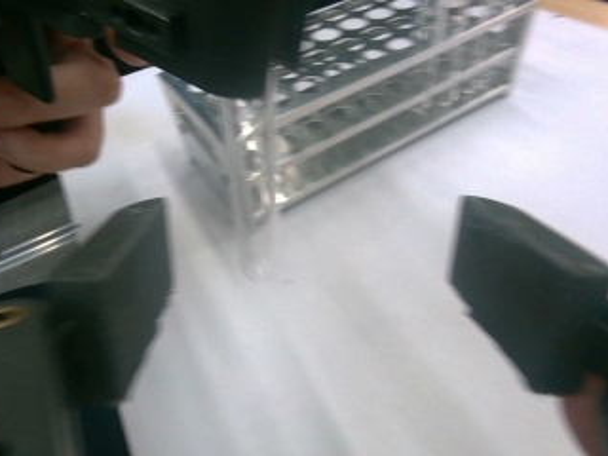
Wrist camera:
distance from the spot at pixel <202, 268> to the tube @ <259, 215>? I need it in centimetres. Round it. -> 5 centimetres
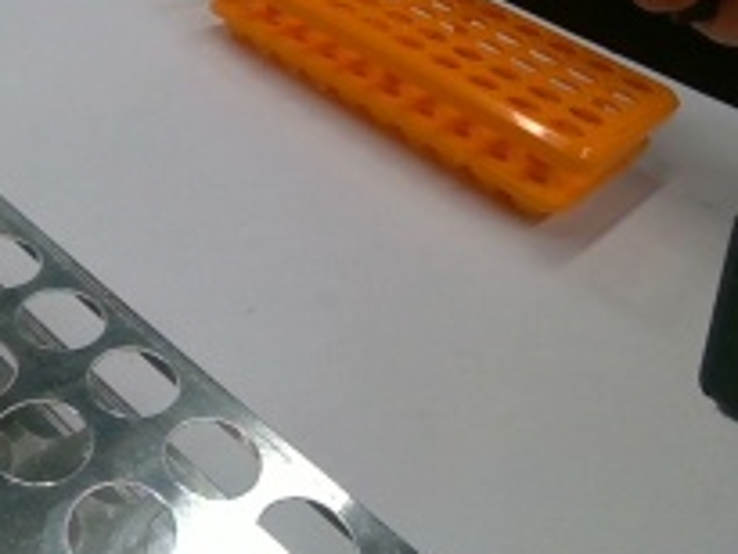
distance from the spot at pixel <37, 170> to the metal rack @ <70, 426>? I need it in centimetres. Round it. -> 20 centimetres
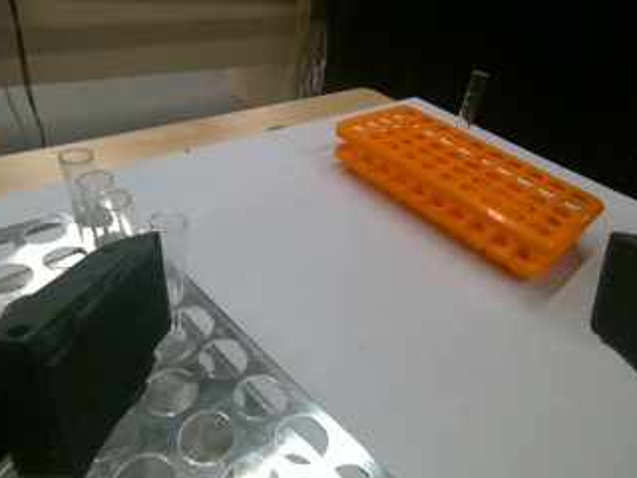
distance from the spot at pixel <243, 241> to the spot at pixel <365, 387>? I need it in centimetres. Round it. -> 15 centimetres
